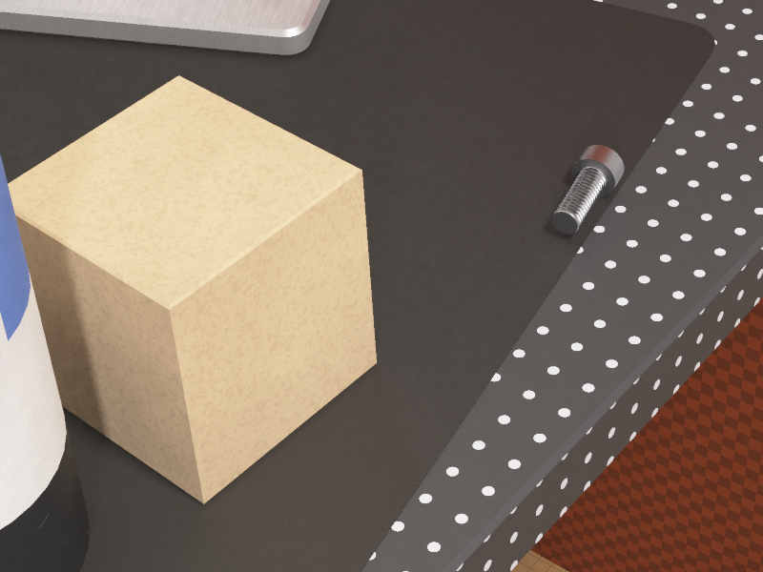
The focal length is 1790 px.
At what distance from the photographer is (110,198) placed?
1.621 feet

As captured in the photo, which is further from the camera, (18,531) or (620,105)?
(620,105)

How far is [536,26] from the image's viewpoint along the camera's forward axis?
68.3 cm

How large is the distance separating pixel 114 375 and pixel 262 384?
42 millimetres

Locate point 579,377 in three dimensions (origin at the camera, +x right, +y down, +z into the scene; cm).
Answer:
(6.0, 2.8, 54.1)

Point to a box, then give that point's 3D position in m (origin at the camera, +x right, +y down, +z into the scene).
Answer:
[197, 281], at (-0.048, -0.001, 0.466)

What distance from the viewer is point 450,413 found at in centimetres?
53.3

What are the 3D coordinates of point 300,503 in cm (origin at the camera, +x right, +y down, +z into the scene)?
(-2.3, 6.2, 50.9)

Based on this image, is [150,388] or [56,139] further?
[56,139]

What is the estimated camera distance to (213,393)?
0.490m

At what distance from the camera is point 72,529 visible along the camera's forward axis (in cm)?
48.6

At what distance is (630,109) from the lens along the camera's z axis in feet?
2.101

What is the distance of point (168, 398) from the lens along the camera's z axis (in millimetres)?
488

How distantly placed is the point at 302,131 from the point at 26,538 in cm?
22.3

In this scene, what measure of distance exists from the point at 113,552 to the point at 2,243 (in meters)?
0.117

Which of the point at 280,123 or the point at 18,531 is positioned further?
the point at 280,123

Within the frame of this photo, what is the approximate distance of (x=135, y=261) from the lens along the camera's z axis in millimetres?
474

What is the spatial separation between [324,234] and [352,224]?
1.2 centimetres
